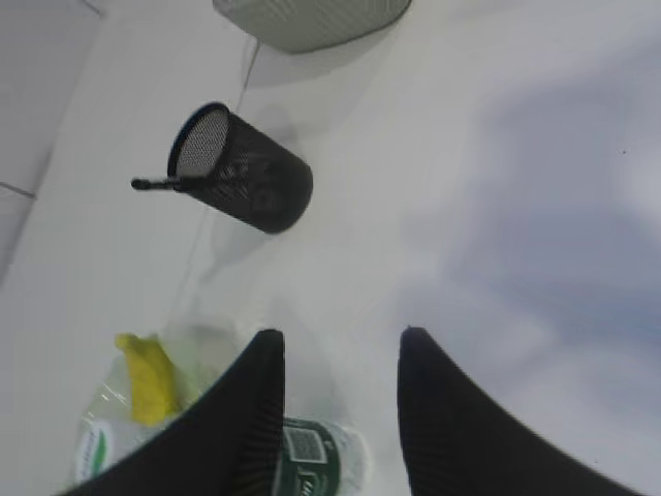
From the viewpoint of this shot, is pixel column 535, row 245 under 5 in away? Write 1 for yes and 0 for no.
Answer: 0
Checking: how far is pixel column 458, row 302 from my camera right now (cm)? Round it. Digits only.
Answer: 34
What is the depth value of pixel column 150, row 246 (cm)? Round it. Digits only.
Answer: 62
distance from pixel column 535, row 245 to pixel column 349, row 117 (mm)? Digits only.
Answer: 222
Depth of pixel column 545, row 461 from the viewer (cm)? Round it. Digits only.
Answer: 7
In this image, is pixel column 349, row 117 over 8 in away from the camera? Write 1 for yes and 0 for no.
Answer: 1
